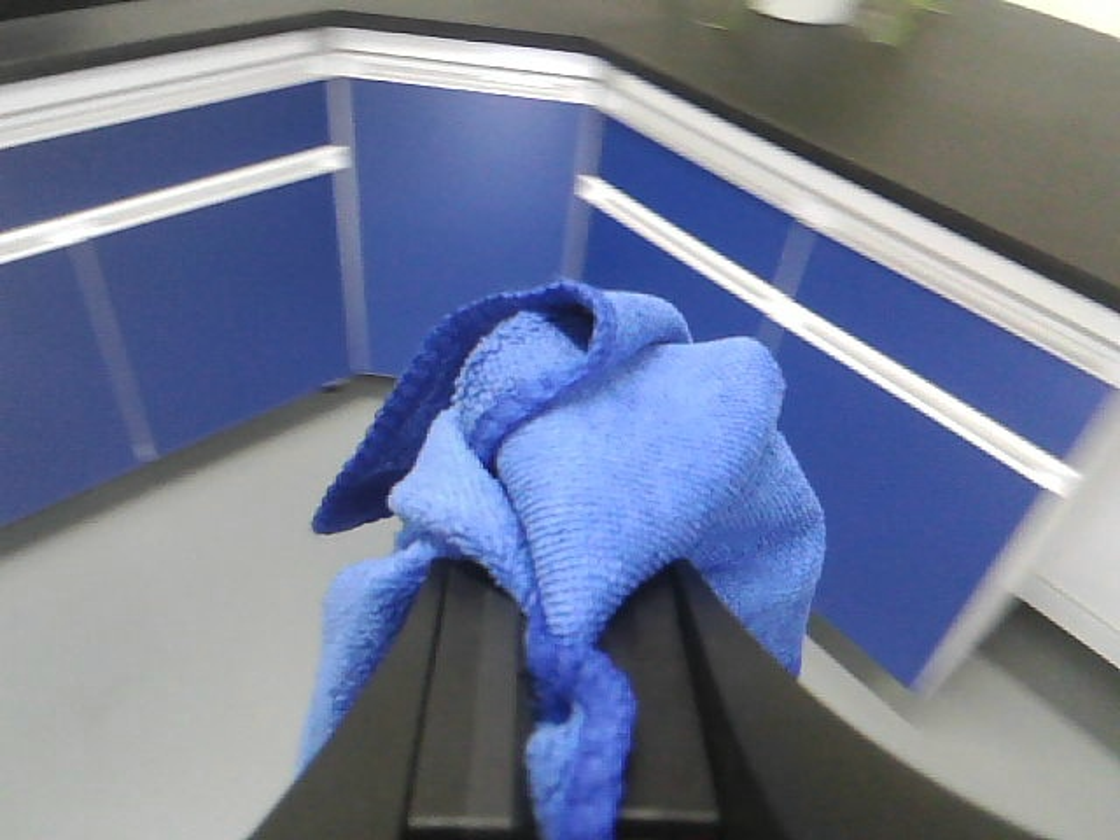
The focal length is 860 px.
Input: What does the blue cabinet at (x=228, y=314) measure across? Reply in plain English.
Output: Best guess: 13.3 in.
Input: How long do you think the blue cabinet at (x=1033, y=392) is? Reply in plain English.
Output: I'd say 13.6 in.
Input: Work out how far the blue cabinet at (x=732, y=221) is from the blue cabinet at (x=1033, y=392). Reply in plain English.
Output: I get 16.5 in.
